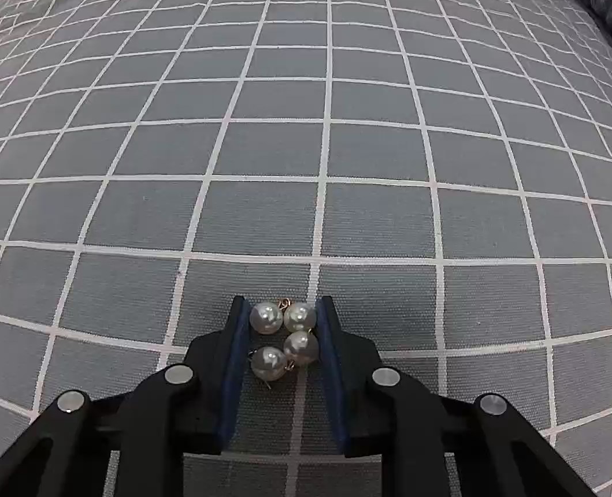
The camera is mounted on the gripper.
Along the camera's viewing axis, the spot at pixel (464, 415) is 6.8 cm out.
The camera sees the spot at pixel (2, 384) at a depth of 10.0 cm.
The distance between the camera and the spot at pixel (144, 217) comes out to 13.8 cm.
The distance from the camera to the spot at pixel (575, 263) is 13.4 cm.
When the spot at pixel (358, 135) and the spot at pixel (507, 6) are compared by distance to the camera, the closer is the spot at pixel (358, 135).
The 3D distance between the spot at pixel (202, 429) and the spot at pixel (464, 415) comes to 5.6 cm.
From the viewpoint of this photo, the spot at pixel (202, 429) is 6.3 cm away.
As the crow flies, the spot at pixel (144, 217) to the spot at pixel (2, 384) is 10.0 cm.
